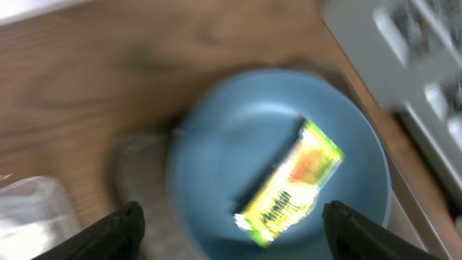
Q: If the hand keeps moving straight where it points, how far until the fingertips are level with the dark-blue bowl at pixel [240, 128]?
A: 16.9cm
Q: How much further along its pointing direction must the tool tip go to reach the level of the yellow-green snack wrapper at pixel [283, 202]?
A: 10.8cm
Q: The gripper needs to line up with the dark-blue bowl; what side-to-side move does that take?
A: Right by 0.8cm
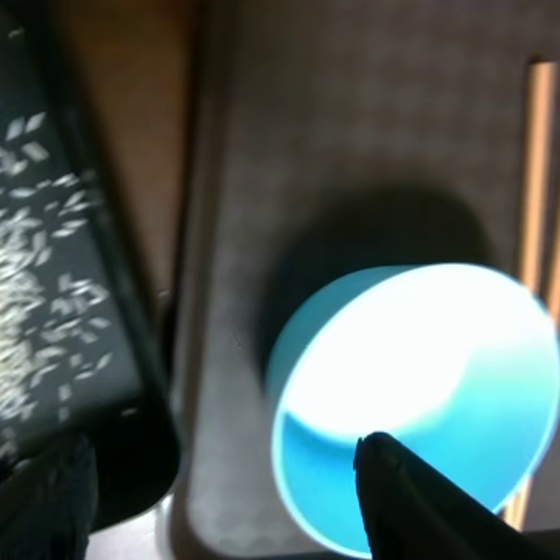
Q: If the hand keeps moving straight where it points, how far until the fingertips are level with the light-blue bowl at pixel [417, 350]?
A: 12.2cm
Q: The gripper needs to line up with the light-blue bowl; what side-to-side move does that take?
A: Right by 8.9cm
